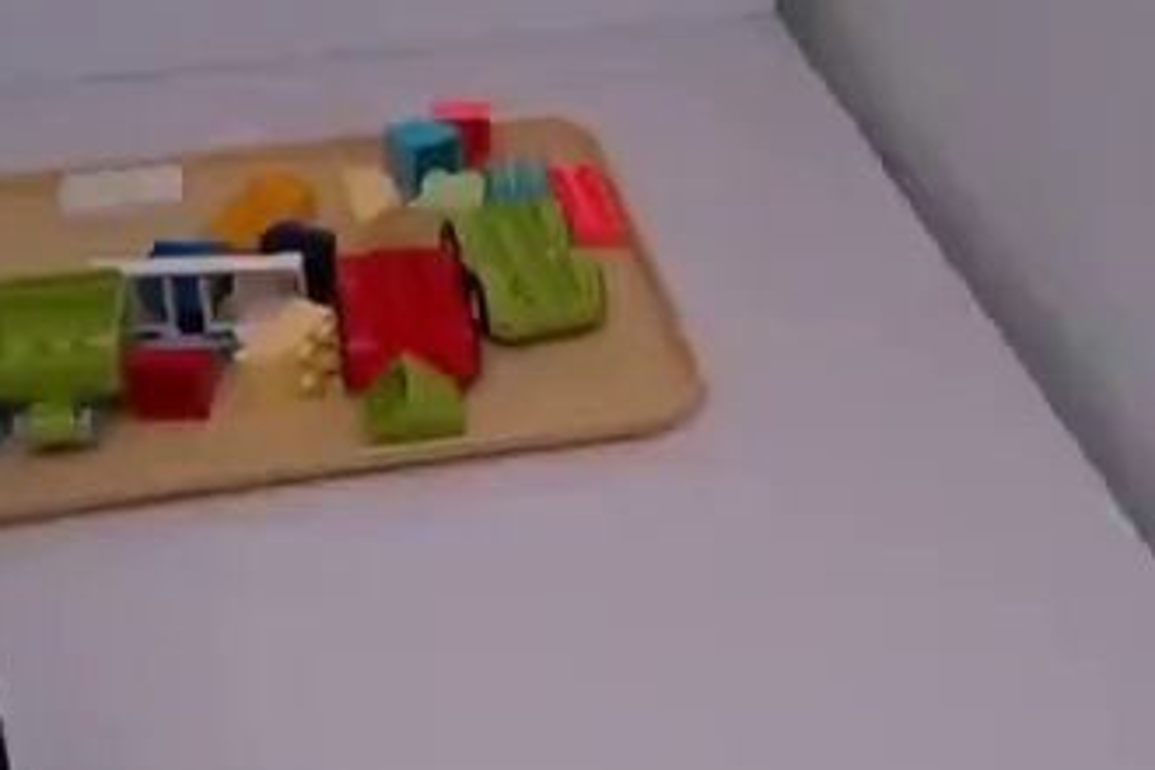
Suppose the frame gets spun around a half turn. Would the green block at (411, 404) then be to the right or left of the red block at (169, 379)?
Left
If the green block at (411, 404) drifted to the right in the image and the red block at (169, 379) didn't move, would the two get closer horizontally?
No
